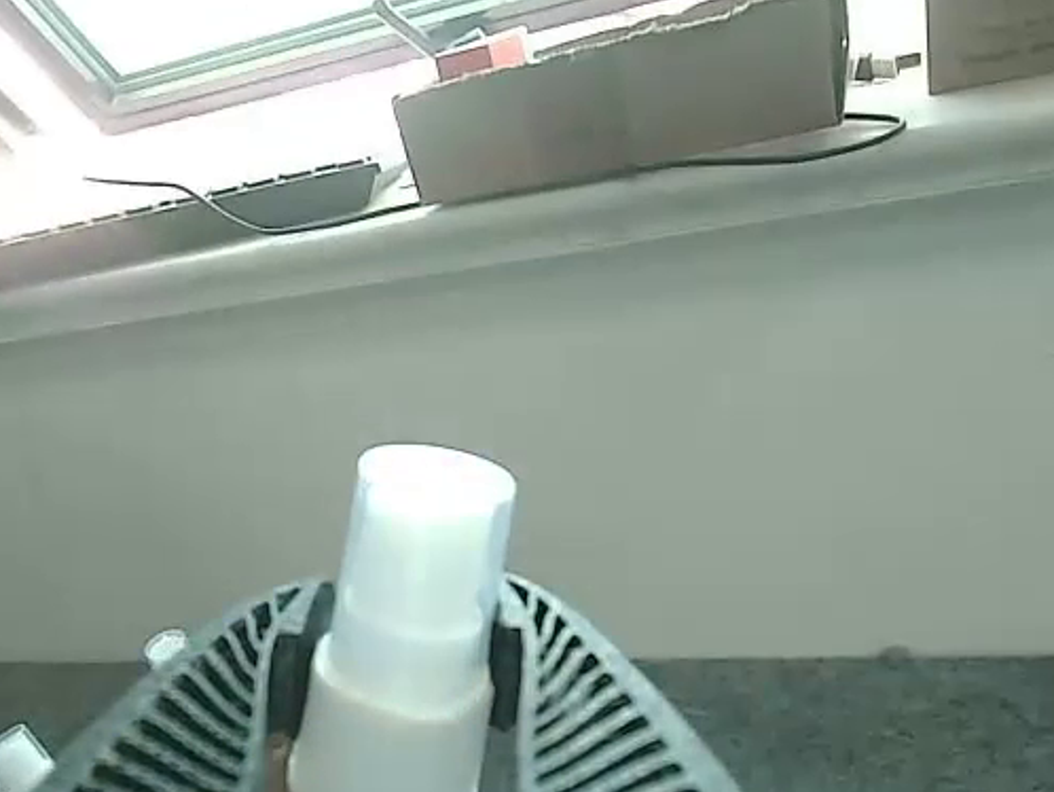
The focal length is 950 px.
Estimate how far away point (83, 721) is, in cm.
61.0
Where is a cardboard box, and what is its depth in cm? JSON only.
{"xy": [737, 70], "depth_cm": 35.5}
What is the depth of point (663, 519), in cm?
49.1
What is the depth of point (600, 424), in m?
0.48
